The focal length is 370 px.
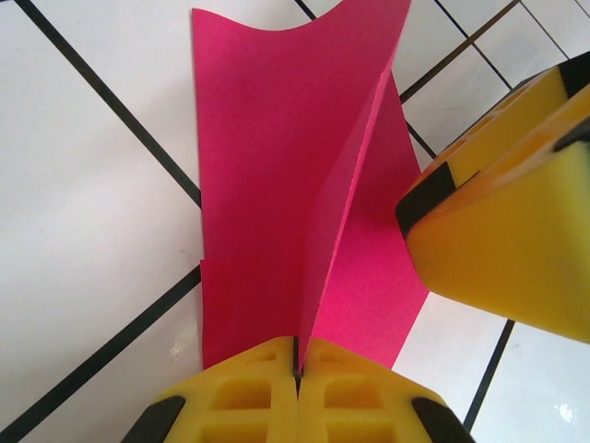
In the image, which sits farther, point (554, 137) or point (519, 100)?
point (519, 100)

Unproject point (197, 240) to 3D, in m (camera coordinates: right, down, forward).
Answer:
(-0.028, 0.005, 0.107)

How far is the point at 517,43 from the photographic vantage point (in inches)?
9.65

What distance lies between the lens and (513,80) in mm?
224

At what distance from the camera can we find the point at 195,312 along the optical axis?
0.100 meters

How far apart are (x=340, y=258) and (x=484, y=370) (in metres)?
0.072

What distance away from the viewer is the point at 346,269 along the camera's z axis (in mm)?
124

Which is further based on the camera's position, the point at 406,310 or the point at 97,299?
the point at 406,310

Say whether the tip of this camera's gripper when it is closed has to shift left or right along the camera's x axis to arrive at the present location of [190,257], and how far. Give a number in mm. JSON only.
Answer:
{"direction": "left", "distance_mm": 31}

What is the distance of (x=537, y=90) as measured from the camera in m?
0.106

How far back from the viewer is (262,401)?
0.073 m

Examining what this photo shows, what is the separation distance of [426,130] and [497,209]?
11.7 centimetres

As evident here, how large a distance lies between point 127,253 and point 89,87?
5.3cm

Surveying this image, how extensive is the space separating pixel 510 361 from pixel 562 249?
0.109 metres

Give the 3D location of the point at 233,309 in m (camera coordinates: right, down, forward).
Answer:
(-0.017, 0.024, 0.103)

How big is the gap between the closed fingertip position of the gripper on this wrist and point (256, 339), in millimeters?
15

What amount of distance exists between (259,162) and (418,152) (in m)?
0.078

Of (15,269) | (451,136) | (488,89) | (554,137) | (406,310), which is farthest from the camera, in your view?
(488,89)

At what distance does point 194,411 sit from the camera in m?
0.061

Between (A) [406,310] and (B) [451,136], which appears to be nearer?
(A) [406,310]

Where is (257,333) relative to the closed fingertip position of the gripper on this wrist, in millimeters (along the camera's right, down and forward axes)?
(-11, -3, 9)

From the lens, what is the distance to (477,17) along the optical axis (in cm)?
23.4

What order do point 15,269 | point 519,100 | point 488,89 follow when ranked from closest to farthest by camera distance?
point 15,269 < point 519,100 < point 488,89

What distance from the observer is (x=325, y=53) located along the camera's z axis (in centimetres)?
15.2

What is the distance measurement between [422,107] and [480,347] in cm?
11.0

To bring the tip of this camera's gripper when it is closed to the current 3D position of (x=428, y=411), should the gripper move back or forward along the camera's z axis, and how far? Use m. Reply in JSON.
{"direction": "back", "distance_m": 0.034}

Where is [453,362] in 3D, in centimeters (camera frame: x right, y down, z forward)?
(5.8, 5.0, 13.2)
